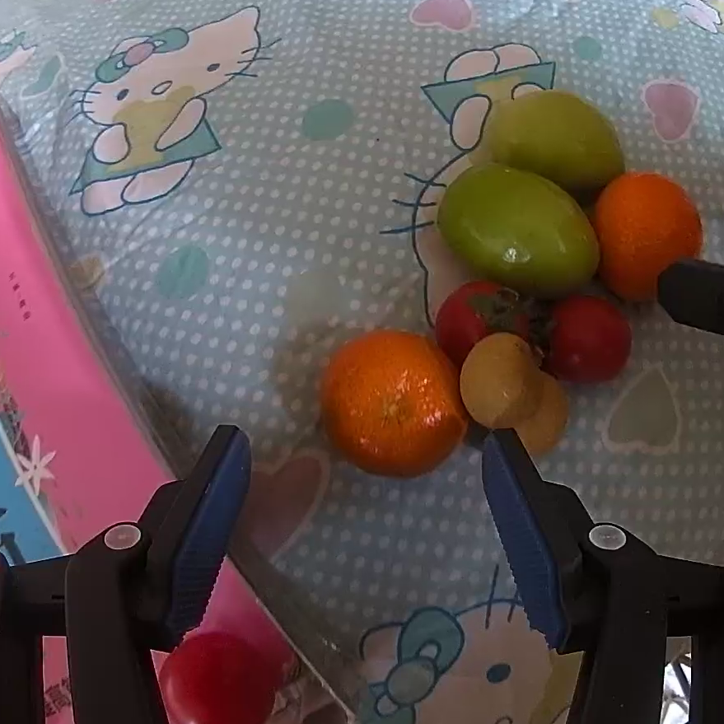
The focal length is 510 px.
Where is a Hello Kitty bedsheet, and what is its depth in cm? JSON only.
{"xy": [246, 67], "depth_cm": 20.5}
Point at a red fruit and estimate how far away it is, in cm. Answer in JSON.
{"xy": [589, 331], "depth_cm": 14.4}
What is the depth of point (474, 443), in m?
0.150
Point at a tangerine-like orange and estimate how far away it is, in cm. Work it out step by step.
Pixel: (392, 413)
Endpoints: (376, 330), (405, 476)
Size in the image = sqrt((405 - 376)^2 + (476 - 330)^2) = 149 px
Physical size ≈ 4.0 cm
Depth = focal length * physical size / size in the image = 510 * 4.0 / 149 = 13.7 cm
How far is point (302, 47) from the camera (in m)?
0.208
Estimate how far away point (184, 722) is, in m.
0.091
